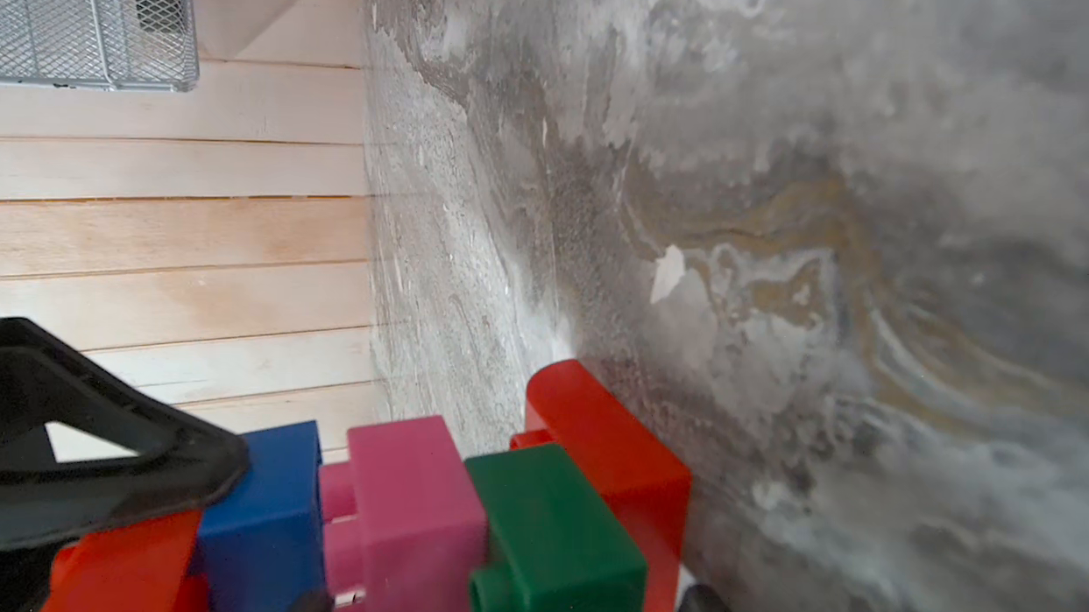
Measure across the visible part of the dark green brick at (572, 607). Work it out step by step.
True span ≈ 2.3 cm
Edge pixels: (470, 608), (643, 607)
Apparent span = sqrt((643 - 470)^2 + (608 - 607)^2) = 173 px
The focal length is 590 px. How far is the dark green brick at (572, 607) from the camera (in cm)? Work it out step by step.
Distance from the camera = focal length * true span / apparent span = 590 * 2.3 / 173 = 7.8 cm
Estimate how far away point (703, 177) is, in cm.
9.5
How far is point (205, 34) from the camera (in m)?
0.505
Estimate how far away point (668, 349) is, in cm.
10.8
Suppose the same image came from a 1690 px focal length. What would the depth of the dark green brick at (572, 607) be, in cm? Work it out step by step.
Distance from the camera = focal length * true span / apparent span = 1690 * 2.3 / 173 = 22.5 cm
